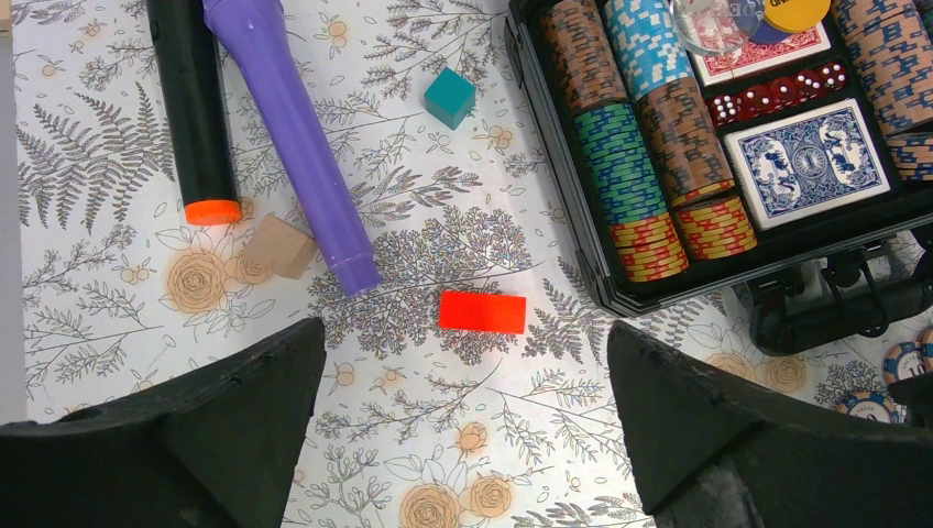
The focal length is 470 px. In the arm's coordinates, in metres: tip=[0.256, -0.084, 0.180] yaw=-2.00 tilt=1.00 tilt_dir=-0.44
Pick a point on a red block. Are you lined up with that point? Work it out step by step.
Red block: at (481, 312)
Spot straight below the gripper: (461, 328)
Offset right in the image: about 0.012 m
Offset up in the image: about 0.010 m
Image right, in the arm's axes = (cos(yaw), sin(yaw)) = (cos(-2.00), sin(-2.00)) = (-0.416, -0.909)
Image up, in the arm's axes = (-sin(yaw), cos(yaw)) = (0.909, -0.416)
Move = offset right * image right + offset up * image up = 0.012 * (-0.416, -0.909) + 0.010 * (0.909, -0.416) = (0.004, -0.015) m
Target = tip + move = (0.256, -0.084) + (0.004, -0.015) = (0.260, -0.099) m
Length of the move = sqrt(0.004^2 + (-0.015)^2) = 0.016 m
Lined up (within 0.02 m)? 0.016 < 0.02, so yes
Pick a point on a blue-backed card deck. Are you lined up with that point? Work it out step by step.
Blue-backed card deck: at (804, 158)
Spot straight below the gripper: (461, 328)
Offset right in the image: about 0.222 m
Offset up in the image: about 0.109 m
Image right, in the arm's axes = (cos(yaw), sin(yaw)) = (cos(-2.00), sin(-2.00)) = (-0.416, -0.909)
Image up, in the arm's axes = (-sin(yaw), cos(yaw)) = (0.909, -0.416)
Move = offset right * image right + offset up * image up = 0.222 * (-0.416, -0.909) + 0.109 * (0.909, -0.416) = (0.007, -0.247) m
Target = tip + move = (0.256, -0.084) + (0.007, -0.247) = (0.263, -0.331) m
Length of the move = sqrt(0.007^2 + (-0.247)^2) = 0.247 m
Lined up (within 0.02 m)? 0.247 >= 0.02, so no
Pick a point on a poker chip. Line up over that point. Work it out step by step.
Poker chip: at (866, 404)
Spot straight below the gripper: (461, 328)
Offset right in the image: about 0.270 m
Offset up in the image: about -0.049 m
Image right, in the arm's axes = (cos(yaw), sin(yaw)) = (cos(-2.00), sin(-2.00)) = (-0.416, -0.909)
Image up, in the arm's axes = (-sin(yaw), cos(yaw)) = (0.909, -0.416)
Move = offset right * image right + offset up * image up = 0.270 * (-0.416, -0.909) + (-0.049) * (0.909, -0.416) = (-0.157, -0.225) m
Target = tip + move = (0.256, -0.084) + (-0.157, -0.225) = (0.099, -0.309) m
Length of the move = sqrt((-0.157)^2 + (-0.225)^2) = 0.274 m
Lined up before the move (within 0.02 m)? 0.274 >= 0.02, so no
